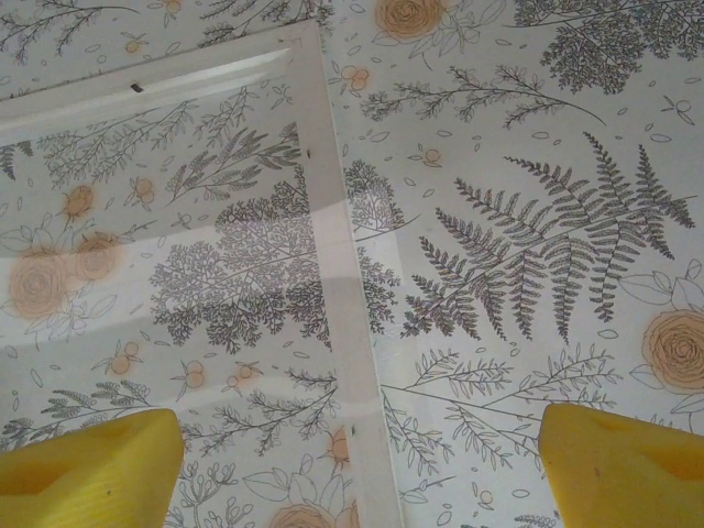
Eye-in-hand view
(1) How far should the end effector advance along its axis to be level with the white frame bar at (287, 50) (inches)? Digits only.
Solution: 8.8
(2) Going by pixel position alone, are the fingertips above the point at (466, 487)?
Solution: yes
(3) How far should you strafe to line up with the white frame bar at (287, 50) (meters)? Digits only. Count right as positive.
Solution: -0.041
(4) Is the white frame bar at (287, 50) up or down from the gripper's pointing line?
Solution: up
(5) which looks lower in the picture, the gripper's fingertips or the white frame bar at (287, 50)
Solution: the gripper's fingertips
